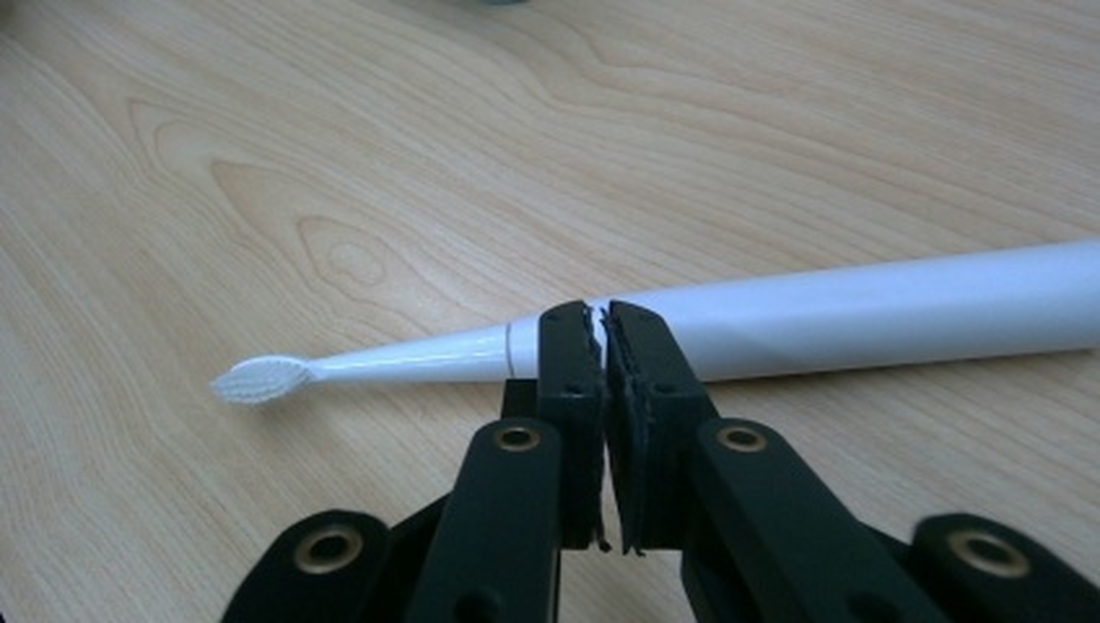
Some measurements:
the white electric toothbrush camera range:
5 inches
